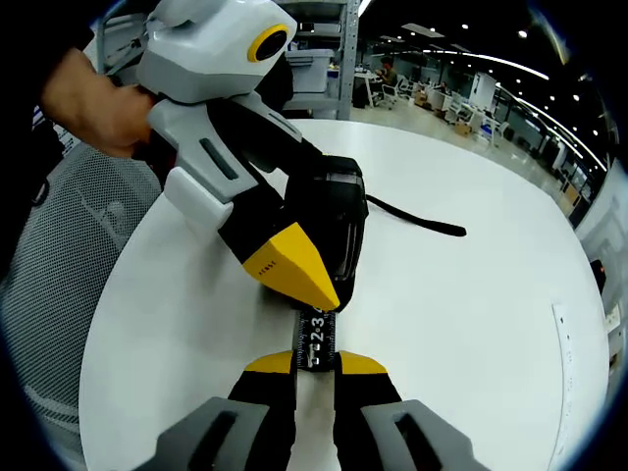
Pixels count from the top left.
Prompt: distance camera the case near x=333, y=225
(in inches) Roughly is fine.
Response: 4 in.

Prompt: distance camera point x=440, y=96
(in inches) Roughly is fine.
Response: 119 in.

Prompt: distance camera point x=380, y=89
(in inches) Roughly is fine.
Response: 129 in.

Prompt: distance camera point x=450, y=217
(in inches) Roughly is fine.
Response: 9 in.

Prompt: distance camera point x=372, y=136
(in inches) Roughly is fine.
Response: 15 in.

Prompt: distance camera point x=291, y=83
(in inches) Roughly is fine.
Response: 29 in.

